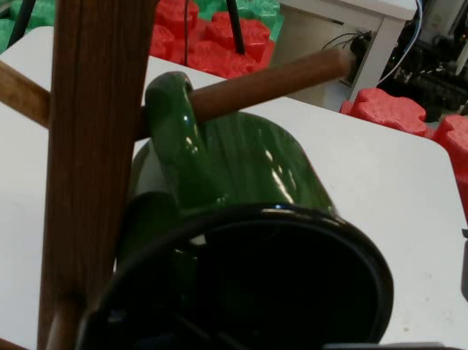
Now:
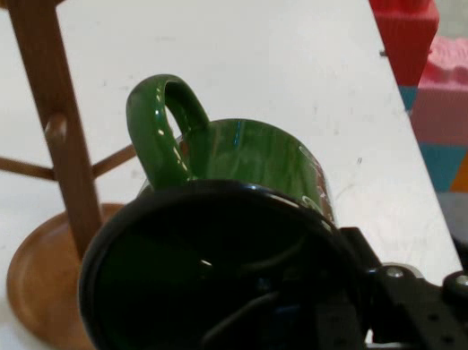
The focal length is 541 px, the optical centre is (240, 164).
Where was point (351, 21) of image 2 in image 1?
[429, 180]
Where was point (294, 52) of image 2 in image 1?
[361, 201]
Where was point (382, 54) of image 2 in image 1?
[464, 232]
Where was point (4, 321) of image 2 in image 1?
out of view
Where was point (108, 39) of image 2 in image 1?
hidden
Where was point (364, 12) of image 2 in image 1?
[445, 175]
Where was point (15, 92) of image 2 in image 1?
[27, 165]
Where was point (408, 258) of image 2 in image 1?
out of view
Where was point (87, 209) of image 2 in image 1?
out of view
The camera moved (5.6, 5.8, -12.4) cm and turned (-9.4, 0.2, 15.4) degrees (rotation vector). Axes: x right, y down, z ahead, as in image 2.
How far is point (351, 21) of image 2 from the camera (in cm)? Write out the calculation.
Same point in image 1: (429, 180)
Lens distortion: small
With the camera's turn undone = (429, 180) rotated by (9.4, -0.2, -15.4) degrees = (415, 40)
Parallax in x = 415 - 351 = 64 px
Pixels from centre = 415 - 240 = 175 px
Depth = (focal length * move right - pixels from centre * move ahead) / parallax = (541 * 5.6 - 175 * (-12.4)) / 64 = (3029.6 - (-2170)) / 64 = 5199.6 / 64 = 81.2 cm
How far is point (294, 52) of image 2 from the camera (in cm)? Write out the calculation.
Same point in image 1: (361, 201)
Lens distortion: small
With the camera's turn undone = (361, 201) rotated by (9.4, -0.2, -15.4) degrees = (353, 80)
Parallax in x = 353 - 294 = 59 px
Pixels from centre = 353 - 240 = 113 px
Depth = (focal length * move right - pixels from centre * move ahead) / parallax = (541 * 5.6 - 113 * (-12.4)) / 59 = (3029.6 - (-1401.2)) / 59 = 4430.8 / 59 = 75.1 cm
